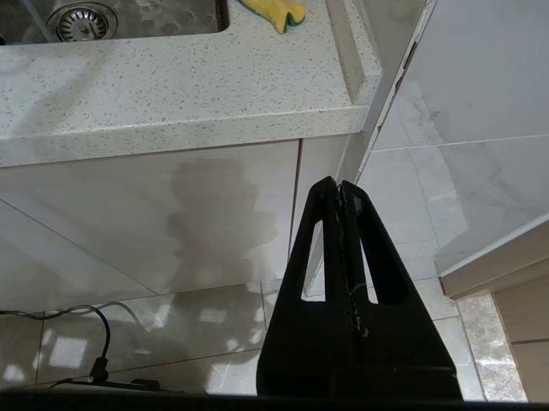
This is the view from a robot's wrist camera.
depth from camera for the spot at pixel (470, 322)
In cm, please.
about 99.9 centimeters

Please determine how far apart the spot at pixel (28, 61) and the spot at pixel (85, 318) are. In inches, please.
about 33.1 inches

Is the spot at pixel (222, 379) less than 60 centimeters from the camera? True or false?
false

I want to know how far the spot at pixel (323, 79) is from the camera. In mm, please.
about 319 millimeters

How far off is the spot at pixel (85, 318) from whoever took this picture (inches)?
about 39.2 inches

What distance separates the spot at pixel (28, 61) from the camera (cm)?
about 32.4 centimeters

